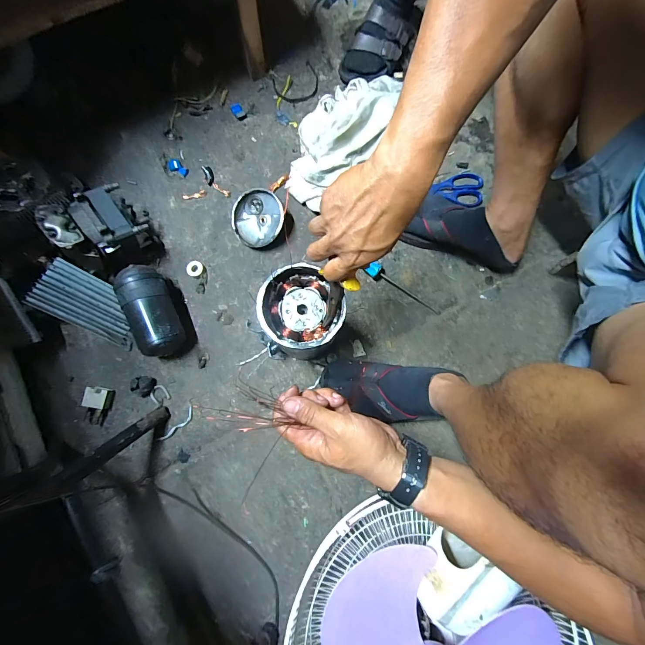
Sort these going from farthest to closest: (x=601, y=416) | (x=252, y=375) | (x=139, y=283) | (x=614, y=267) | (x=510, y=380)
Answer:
1. (x=252, y=375)
2. (x=139, y=283)
3. (x=614, y=267)
4. (x=510, y=380)
5. (x=601, y=416)

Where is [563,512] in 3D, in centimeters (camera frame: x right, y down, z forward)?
(13.6, 10.7, 18.1)

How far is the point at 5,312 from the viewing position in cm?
55.1

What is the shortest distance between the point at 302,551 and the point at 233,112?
0.874m

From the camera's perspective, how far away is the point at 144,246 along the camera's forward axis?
2.027 ft

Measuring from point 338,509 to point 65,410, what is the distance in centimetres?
53.2

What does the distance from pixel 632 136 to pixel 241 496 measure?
2.455 feet

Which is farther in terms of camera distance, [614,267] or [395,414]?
[395,414]

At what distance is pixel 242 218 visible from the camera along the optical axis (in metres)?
0.649

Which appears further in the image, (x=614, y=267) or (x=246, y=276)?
(x=246, y=276)

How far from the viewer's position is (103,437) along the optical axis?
0.589 meters

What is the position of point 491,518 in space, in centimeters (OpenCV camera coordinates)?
(15.7, 18.1, 29.8)

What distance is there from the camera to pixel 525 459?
0.222 m

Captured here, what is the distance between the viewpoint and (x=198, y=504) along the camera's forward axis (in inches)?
22.41

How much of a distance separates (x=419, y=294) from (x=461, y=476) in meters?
0.385

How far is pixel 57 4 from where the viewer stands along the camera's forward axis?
0.429 metres

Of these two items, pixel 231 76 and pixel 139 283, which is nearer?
pixel 139 283

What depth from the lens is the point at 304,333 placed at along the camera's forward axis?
0.440 metres

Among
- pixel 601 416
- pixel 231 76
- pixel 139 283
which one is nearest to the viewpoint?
pixel 601 416

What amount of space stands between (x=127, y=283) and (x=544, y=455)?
0.594 metres

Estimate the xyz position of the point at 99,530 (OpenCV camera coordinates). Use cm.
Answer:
(-38.8, 36.1, 55.9)

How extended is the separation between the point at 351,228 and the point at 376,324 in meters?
0.333

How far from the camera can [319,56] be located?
28.41 inches
